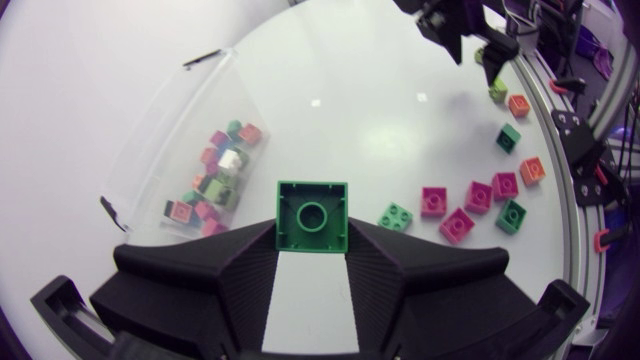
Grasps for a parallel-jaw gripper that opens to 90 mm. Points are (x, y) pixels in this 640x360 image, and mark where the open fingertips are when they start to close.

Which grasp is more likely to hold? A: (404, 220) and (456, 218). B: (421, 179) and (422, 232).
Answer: B

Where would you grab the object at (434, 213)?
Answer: [[408, 214], [456, 200]]

